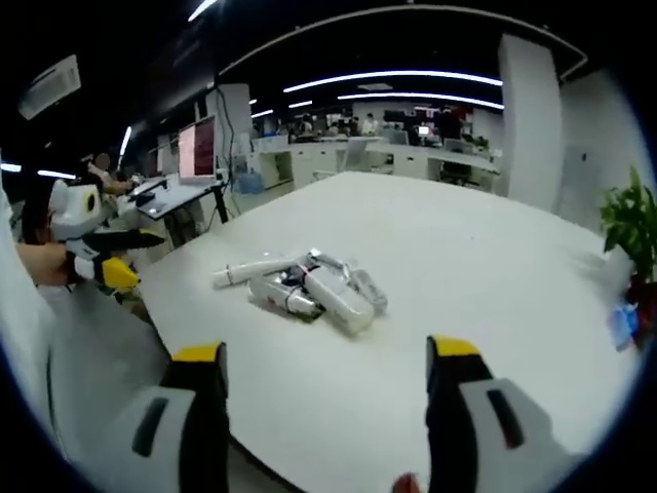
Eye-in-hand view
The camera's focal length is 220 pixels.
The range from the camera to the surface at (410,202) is 69.8 cm.
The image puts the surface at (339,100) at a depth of 500.2 cm.
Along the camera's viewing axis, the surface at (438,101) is 445.5 cm out.
